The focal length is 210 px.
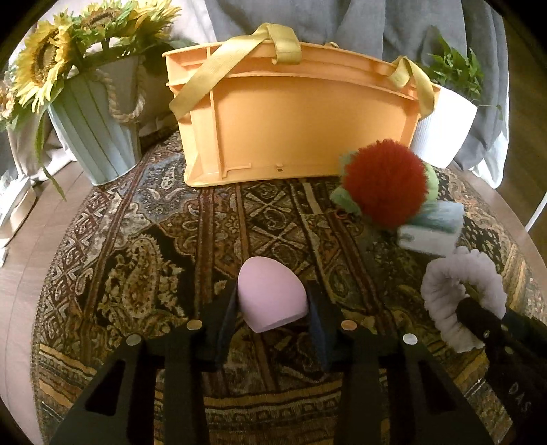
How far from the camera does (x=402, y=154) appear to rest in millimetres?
142

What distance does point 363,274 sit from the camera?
146 mm

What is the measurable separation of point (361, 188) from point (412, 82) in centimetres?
13.0

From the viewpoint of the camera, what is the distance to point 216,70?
11.5 centimetres

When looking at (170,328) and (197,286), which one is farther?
(197,286)

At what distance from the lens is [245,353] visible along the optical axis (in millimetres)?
108

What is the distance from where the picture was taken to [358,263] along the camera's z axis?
6.01 inches

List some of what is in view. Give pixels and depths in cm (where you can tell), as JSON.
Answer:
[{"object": "pink egg-shaped sponge", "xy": [268, 296], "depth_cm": 10.4}, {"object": "rug", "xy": [137, 257], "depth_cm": 15.0}, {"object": "red pompom", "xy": [385, 180], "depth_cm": 14.3}, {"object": "sunflower vase", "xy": [97, 123]}, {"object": "orange basket", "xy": [301, 127], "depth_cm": 18.1}]

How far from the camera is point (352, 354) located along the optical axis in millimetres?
61

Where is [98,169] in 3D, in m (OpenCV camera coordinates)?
(-0.236, -0.086, 0.206)

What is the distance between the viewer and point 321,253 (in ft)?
0.523

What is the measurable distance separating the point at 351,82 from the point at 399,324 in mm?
198

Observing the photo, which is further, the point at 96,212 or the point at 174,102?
the point at 96,212

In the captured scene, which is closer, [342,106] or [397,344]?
[397,344]

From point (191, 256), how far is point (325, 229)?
112 millimetres

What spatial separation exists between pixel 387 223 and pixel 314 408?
147 millimetres

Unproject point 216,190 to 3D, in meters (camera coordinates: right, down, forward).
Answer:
(-0.056, -0.043, 0.206)

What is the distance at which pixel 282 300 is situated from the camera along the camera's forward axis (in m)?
0.103
